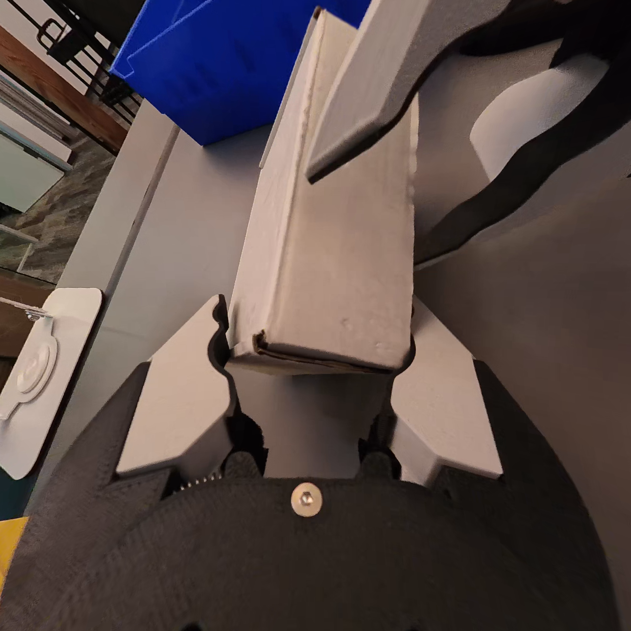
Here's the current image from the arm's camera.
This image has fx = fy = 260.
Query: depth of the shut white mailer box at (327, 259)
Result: Its depth is about 87 mm.
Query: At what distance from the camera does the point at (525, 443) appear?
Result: Around 63 mm.
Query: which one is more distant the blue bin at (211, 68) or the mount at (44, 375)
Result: The farther one is the mount.
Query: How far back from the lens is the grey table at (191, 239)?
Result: 293 mm or so.
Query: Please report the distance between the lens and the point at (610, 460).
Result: About 109 mm from the camera.
